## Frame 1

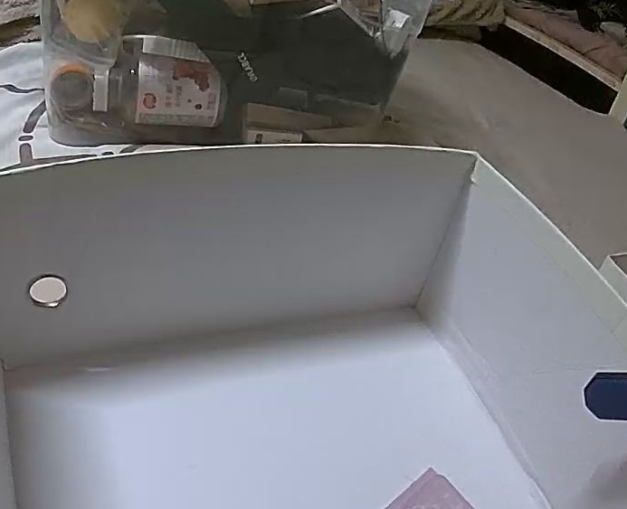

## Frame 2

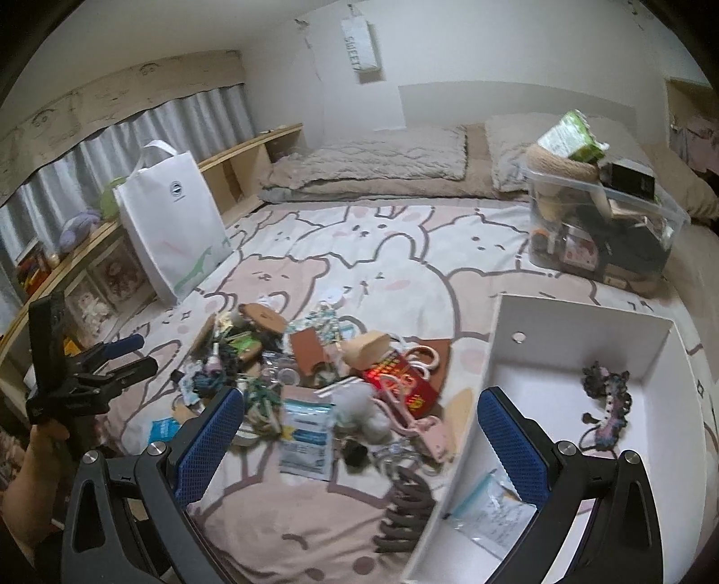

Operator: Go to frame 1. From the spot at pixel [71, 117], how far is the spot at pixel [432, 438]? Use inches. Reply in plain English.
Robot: approx 16 in
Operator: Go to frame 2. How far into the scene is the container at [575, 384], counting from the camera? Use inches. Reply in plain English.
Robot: 11 in or so.
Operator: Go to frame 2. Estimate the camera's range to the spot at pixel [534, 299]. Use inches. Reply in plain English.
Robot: I'd estimate 11 in.
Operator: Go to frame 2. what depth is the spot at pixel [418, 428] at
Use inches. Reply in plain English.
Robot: Around 11 in.
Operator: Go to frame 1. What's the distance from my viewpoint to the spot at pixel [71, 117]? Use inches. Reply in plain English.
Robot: 18 in.
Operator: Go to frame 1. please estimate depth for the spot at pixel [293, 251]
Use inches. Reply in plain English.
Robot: Looks like 11 in.
